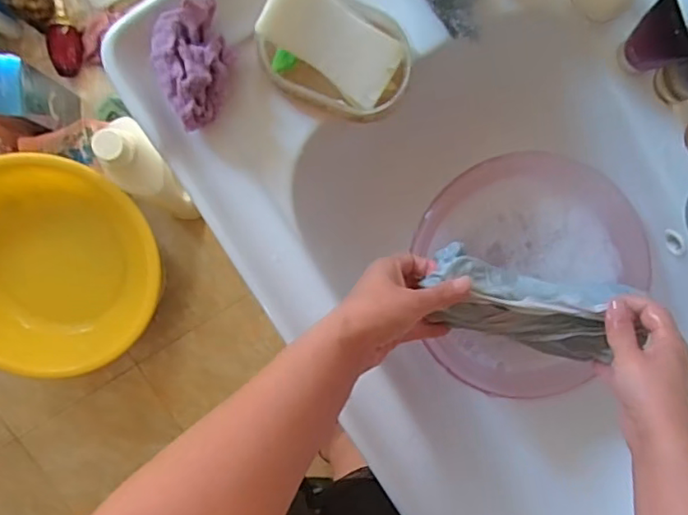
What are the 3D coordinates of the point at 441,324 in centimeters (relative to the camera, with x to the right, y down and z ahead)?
(8.8, 6.0, 50.5)

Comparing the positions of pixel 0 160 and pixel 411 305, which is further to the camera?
pixel 0 160

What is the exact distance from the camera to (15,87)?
1.028m

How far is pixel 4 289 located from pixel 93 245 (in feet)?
0.545

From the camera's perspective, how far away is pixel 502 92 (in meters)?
0.628

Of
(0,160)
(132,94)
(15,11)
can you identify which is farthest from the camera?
(15,11)

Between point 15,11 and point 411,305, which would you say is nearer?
point 411,305

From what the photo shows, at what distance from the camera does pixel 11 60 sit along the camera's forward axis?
40.48 inches

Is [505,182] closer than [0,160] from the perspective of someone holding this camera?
Yes

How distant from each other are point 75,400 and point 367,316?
3.377ft

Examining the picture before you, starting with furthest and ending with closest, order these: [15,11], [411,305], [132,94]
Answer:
[15,11] > [132,94] > [411,305]

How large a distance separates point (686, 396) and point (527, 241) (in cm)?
23.9

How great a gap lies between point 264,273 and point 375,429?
6.84 inches

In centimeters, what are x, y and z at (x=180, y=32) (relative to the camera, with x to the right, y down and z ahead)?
(-12.3, -16.9, 48.3)

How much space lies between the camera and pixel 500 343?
2.007 feet

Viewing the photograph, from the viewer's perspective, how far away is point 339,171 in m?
0.675

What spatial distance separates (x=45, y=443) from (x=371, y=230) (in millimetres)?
961

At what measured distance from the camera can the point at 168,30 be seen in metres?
0.481

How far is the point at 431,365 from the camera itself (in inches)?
22.23

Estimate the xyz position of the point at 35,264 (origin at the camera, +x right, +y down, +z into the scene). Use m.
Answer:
(-0.542, 0.020, 1.084)

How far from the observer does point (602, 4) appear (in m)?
0.482

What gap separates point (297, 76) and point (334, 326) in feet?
0.722

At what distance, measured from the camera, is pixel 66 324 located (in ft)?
3.615
